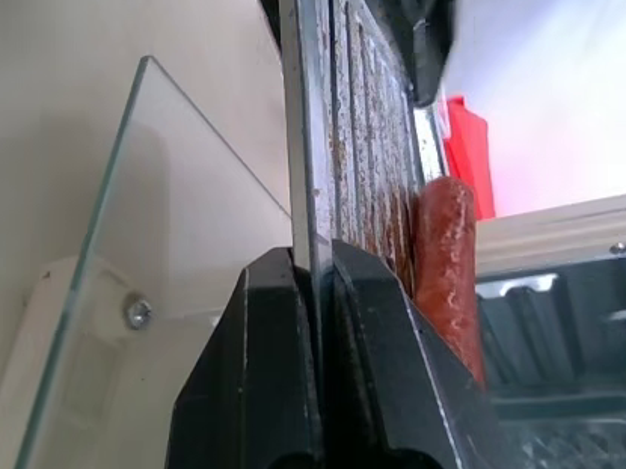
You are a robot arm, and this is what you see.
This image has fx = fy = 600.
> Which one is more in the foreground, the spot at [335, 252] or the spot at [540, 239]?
the spot at [335, 252]
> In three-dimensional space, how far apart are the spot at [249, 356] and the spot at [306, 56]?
~4.2cm
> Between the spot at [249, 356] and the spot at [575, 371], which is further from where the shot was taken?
the spot at [575, 371]
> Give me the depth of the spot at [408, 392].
~6.2cm
